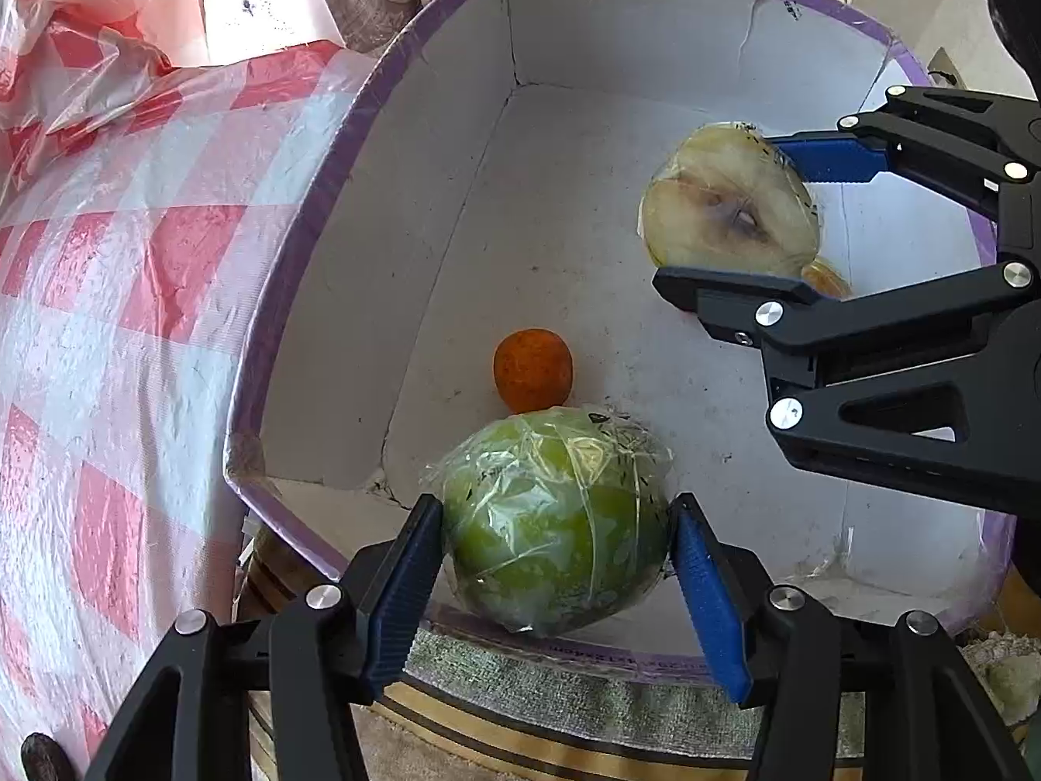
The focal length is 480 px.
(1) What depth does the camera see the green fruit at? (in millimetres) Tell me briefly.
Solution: The camera sees the green fruit at a depth of 96 mm.
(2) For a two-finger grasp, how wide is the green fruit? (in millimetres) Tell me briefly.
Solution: The green fruit is roughly 51 mm across.
